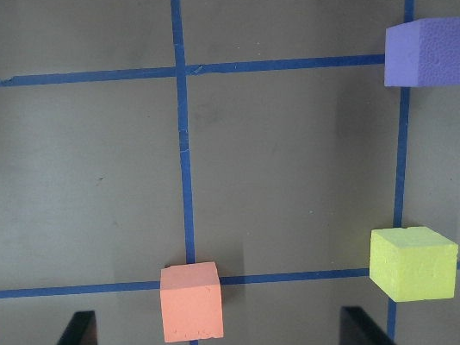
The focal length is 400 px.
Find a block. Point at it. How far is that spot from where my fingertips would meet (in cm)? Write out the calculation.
Where the fingertips would meet: pixel (215, 317), depth ≈ 16.0 cm
Block: pixel (413, 260), depth ≈ 39.9 cm
Forward = object depth − fingertip depth = 39.9 − 16.0 = 23.9 cm
Right of the fingertips ≈ 21.4 cm
Down from the fingertips ≈ 2.9 cm
Total distance = √(forward² + right² + down²) = √(23.9² + 21.4² + 2.9²) = 32.2 cm
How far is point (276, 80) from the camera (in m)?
0.419
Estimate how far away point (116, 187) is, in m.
0.440
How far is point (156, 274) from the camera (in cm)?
46.1
